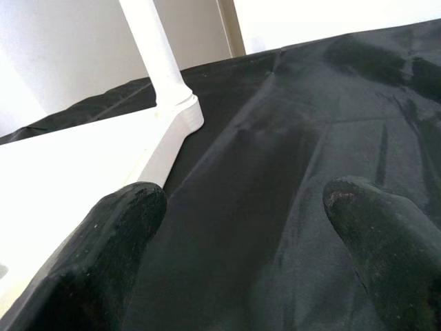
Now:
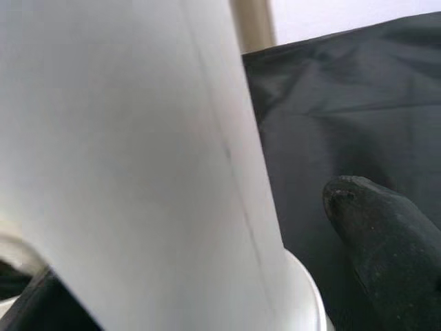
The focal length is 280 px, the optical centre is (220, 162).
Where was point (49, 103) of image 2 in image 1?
out of view
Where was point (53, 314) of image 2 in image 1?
on the gripper
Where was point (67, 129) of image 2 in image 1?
out of view
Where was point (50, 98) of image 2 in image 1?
out of view
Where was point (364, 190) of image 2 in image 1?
on the gripper
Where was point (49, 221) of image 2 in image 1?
out of view
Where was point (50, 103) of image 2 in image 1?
out of view
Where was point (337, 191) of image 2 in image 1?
on the gripper
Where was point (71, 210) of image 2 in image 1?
out of view
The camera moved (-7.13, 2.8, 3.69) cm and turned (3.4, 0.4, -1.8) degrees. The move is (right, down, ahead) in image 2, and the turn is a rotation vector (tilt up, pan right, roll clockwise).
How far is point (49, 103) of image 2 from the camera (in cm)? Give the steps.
Same point in image 1: out of view, so can't triangulate
Estimated depth ≈ 7.8 cm
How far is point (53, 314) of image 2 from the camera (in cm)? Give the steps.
Same point in image 1: it moves with the camera, so can't triangulate
Estimated depth ≈ 6.4 cm
